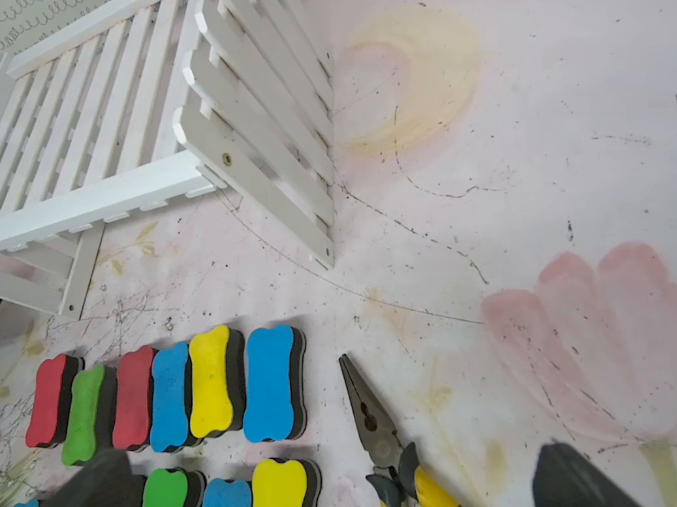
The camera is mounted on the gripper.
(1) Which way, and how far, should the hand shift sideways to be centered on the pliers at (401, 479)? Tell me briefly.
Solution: For the pliers at (401, 479): 4.0 centimeters right.
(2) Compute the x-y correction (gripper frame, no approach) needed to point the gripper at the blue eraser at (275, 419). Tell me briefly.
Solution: Go 3.6 centimeters left and 15.0 centimeters down.
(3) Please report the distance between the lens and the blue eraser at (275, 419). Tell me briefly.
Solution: The camera is 28.7 centimeters from the blue eraser at (275, 419).
